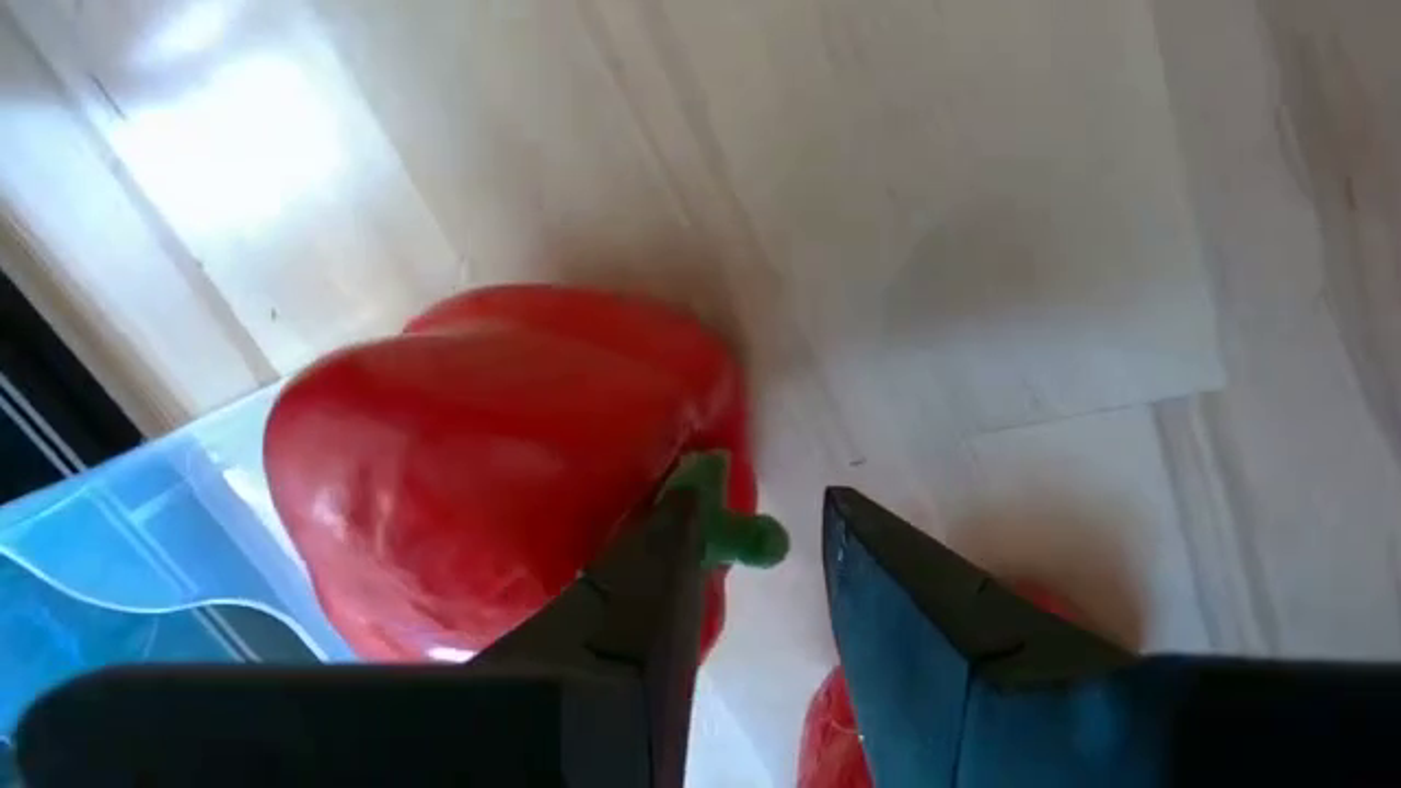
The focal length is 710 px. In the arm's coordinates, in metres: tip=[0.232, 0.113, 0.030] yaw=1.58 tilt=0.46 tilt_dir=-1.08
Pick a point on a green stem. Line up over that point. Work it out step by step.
Green stem: pixel (734, 532)
Where the gripper would land: (842, 390)
Error right in the image ≈ -0.005 m
Error up in the image ≈ -0.002 m
Image right, in the arm's axes = (cos(yaw), sin(yaw)) = (cos(1.58), sin(1.58)) = (-0.009, 1.000)
Image up, in the arm's axes = (-sin(yaw), cos(yaw)) = (-1.000, -0.009)
Move = error right * image right + error up * image up = -0.005 * (-0.009, 1.000) + (-0.002) * (-1.000, -0.009) = (0.002, -0.005) m
Goal = tip + move = (0.232, 0.113) + (0.002, -0.005) = (0.234, 0.108) m
Distance to move = sqrt(0.002^2 + (-0.005)^2) = 0.005 m
Lined up before the move (within 0.02 m)? 0.005 < 0.02, so yes
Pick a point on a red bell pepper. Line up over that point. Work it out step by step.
Red bell pepper: pixel (504, 493)
Where the gripper would land: (842, 390)
Error right in the image ≈ -0.033 m
Error up in the image ≈ 0.010 m, after correcting for the viewing angle (in raw pixels, the point is below the landing spot)
Image right, in the arm's axes = (cos(yaw), sin(yaw)) = (cos(1.58), sin(1.58)) = (-0.009, 1.000)
Image up, in the arm's axes = (-sin(yaw), cos(yaw)) = (-1.000, -0.009)
Move = error right * image right + error up * image up = -0.033 * (-0.009, 1.000) + 0.010 * (-1.000, -0.009) = (-0.010, -0.033) m
Goal = tip + move = (0.232, 0.113) + (-0.010, -0.033) = (0.222, 0.080) m
Distance to move = sqrt((-0.010)^2 + (-0.033)^2) = 0.034 m
Lined up before the move (within 0.02 m)? 0.034 >= 0.02, so no
